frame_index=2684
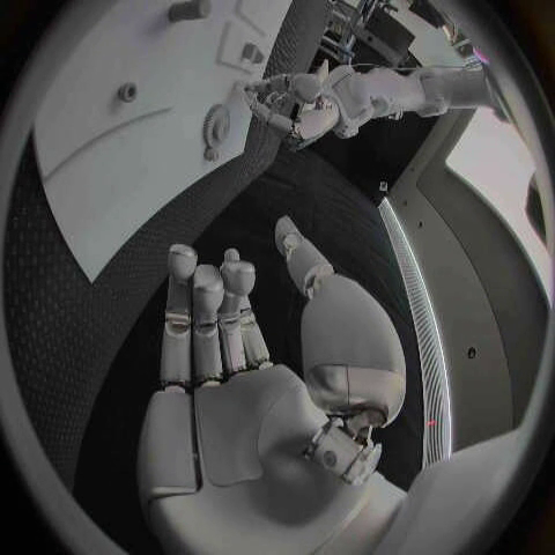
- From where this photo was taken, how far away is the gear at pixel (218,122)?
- Along the camera's viewing axis, the gear at pixel (218,122) is 18.8cm out.
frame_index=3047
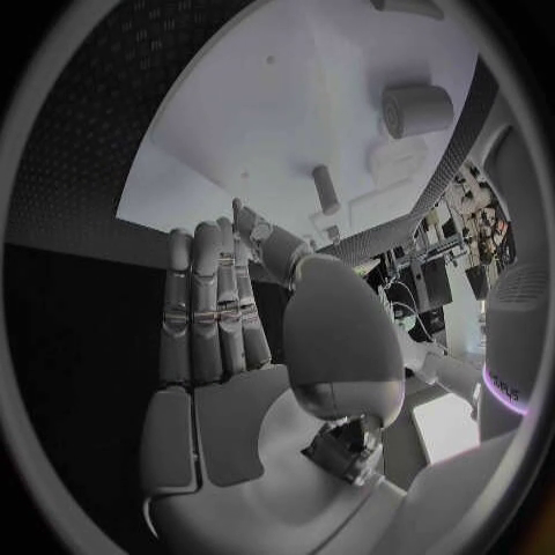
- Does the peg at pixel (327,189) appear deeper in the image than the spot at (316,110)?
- yes
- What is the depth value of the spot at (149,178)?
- The camera sees the spot at (149,178) at a depth of 10.0cm.
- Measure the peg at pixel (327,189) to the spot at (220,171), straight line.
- From the peg at pixel (327,189) to the spot at (220,171) it is 9.6cm.
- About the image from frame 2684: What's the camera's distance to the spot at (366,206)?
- The image puts the spot at (366,206) at a depth of 241.2cm.
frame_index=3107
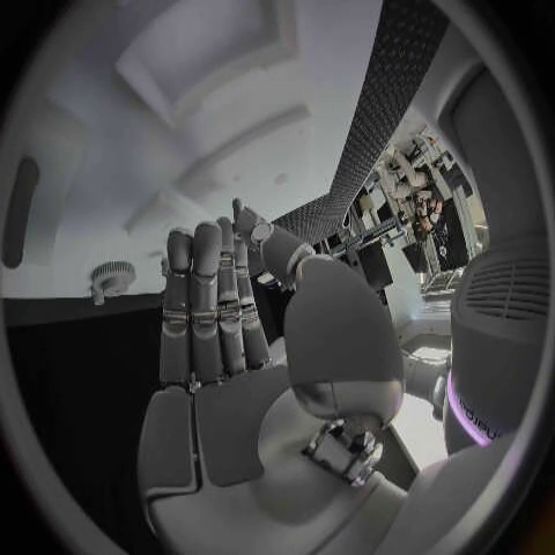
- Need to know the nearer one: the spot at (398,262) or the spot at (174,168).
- Of the spot at (398,262) and the spot at (174,168), the lower depth value goes to the spot at (174,168).
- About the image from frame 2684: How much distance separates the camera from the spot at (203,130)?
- The spot at (203,130) is at a depth of 18.4cm.
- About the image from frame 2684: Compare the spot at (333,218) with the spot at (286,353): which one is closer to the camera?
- The nearer to the camera, of the spot at (333,218) and the spot at (286,353), is the spot at (286,353).
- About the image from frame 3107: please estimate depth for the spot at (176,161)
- The depth of the spot at (176,161) is 8.4cm.
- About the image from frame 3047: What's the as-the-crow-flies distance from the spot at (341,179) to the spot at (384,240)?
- Measured point to point, the spot at (341,179) and the spot at (384,240) are 43.9cm apart.
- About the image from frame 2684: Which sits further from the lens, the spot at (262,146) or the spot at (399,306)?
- Looking at the spot at (399,306) and the spot at (262,146), the one further back is the spot at (399,306).
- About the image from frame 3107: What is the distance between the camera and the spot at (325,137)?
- From where the picture was taken, the spot at (325,137) is about 12.3cm away.
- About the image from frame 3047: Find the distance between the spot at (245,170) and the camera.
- The estimated depth of the spot at (245,170) from the camera is 12.4cm.
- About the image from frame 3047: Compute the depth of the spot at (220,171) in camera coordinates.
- The spot at (220,171) lies at roughly 11.7cm from the camera.
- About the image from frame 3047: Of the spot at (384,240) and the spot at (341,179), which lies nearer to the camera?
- Of the spot at (384,240) and the spot at (341,179), the one in front from the camera's view is the spot at (341,179).
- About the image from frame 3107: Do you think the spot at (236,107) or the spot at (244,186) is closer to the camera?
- Comparing the spot at (236,107) and the spot at (244,186), the smaller distance from the camera belongs to the spot at (236,107).
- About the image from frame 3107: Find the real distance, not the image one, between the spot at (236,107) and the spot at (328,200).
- Between the spot at (236,107) and the spot at (328,200), the distance is 25.4cm.
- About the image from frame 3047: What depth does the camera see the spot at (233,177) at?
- The z-distance from the camera to the spot at (233,177) is 12.7cm.
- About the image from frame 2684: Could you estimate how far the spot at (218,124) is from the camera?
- The spot at (218,124) appears at a camera distance of 19.0cm.
